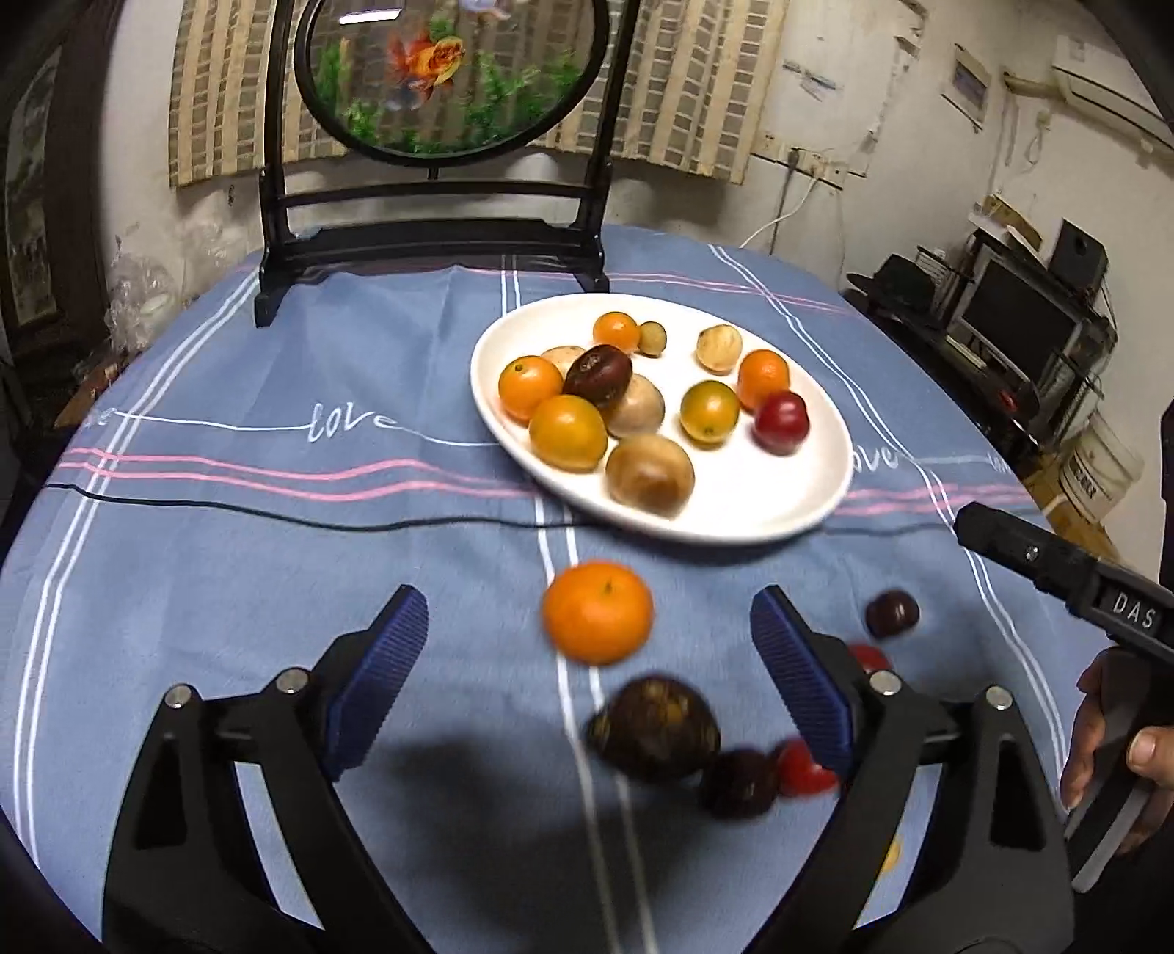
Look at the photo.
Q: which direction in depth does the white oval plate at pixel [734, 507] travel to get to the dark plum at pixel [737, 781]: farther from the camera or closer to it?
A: closer
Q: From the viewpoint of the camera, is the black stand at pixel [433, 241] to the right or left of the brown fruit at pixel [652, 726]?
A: left
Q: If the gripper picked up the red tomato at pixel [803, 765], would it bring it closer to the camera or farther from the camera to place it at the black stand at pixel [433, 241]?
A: farther
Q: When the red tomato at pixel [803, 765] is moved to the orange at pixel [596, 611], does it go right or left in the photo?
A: left
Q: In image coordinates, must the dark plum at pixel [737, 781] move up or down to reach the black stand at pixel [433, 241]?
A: up
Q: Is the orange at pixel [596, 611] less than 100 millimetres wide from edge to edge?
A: yes
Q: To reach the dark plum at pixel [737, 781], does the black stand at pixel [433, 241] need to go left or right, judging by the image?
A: right
